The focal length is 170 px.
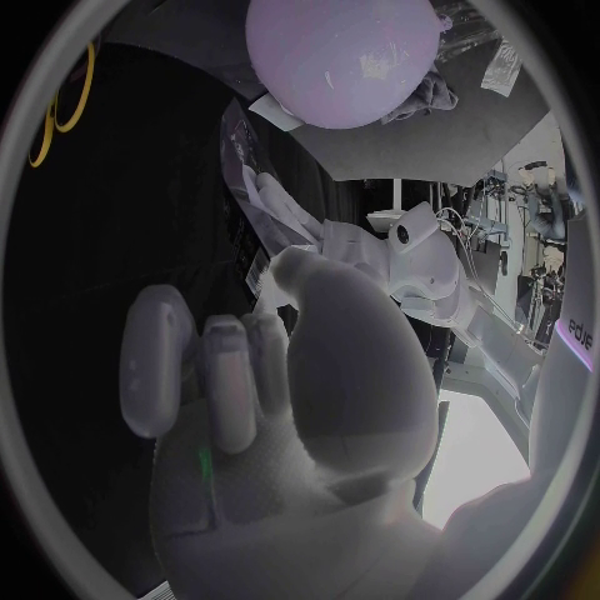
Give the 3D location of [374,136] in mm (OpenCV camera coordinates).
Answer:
(221, -364, 357)

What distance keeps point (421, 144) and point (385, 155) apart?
0.442 feet

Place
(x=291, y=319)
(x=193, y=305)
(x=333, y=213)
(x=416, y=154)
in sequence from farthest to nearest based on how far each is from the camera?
(x=333, y=213) > (x=291, y=319) > (x=193, y=305) > (x=416, y=154)

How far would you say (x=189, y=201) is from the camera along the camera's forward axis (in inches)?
18.22

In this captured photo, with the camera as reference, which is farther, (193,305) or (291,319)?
(291,319)

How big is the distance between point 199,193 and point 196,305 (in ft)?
1.049

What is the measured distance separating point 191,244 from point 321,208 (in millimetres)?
1141

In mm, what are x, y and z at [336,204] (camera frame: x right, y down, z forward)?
(448, -819, 1672)

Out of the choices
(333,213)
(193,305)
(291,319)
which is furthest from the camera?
(333,213)

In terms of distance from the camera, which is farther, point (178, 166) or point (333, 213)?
point (333, 213)

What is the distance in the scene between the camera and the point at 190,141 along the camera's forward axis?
0.411 m

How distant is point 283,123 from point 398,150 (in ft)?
1.155

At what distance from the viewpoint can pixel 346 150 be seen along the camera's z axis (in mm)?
450

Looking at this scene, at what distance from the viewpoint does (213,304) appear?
1.983 feet

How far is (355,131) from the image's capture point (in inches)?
13.91

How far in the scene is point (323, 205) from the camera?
1373 mm

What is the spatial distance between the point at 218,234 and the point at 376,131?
59.1 centimetres

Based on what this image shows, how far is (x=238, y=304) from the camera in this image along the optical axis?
71.7 centimetres

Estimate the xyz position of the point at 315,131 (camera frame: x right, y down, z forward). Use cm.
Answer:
(5.6, -36.6, 37.1)

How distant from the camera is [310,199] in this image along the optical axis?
1181 mm

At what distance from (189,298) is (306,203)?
94.4 centimetres

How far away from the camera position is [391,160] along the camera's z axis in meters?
0.449

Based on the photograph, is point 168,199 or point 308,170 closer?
point 168,199
